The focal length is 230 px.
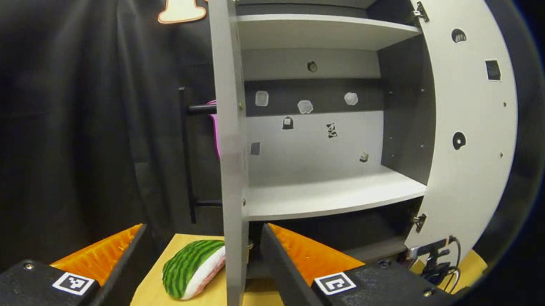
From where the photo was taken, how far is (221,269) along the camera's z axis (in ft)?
2.248

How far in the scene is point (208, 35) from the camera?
642 millimetres

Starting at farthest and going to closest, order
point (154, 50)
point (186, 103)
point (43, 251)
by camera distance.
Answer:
point (154, 50) → point (43, 251) → point (186, 103)

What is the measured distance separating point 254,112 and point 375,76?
436 mm

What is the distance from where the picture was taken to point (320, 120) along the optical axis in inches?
27.28

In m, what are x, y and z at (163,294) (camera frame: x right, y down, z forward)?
(-0.296, 0.542, 0.542)

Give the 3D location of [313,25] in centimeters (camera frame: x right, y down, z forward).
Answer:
(10.7, -29.3, 40.8)

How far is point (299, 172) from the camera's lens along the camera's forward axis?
28.74 inches

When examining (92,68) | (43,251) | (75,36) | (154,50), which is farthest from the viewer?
(154,50)

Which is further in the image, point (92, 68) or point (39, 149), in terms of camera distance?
point (92, 68)

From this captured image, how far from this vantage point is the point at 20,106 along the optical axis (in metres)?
0.230

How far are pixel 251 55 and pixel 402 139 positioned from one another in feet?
1.772

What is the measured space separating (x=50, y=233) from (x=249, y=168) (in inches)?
23.83

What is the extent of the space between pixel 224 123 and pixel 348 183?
52.8 centimetres

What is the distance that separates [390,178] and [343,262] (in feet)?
1.989

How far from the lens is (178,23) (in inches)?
24.14

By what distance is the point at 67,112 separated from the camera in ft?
1.256

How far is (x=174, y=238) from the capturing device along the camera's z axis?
2.746 ft

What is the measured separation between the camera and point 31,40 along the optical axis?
0.714 ft

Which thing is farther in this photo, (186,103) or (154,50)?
(154,50)

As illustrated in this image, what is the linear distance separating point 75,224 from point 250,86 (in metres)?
0.666

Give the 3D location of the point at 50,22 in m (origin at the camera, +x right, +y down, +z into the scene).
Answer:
(-0.515, -0.361, 0.256)

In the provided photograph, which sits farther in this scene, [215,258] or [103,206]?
[215,258]
